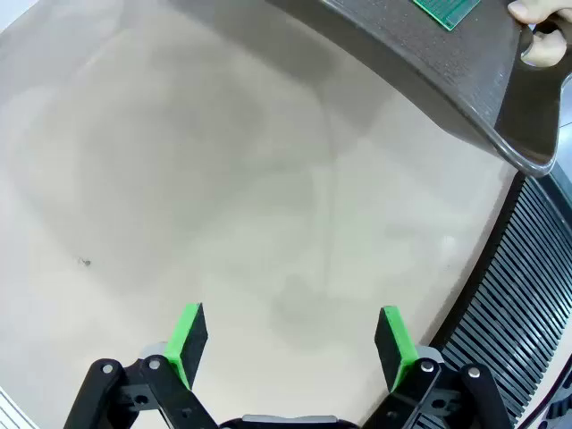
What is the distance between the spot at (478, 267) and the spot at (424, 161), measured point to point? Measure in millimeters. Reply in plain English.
I get 123 millimetres.
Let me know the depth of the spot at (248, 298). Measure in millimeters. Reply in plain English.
Approximately 256 millimetres.
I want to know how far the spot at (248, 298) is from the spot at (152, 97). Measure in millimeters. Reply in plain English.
I'd say 204 millimetres.
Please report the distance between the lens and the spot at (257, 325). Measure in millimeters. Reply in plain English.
254 millimetres, roughly.
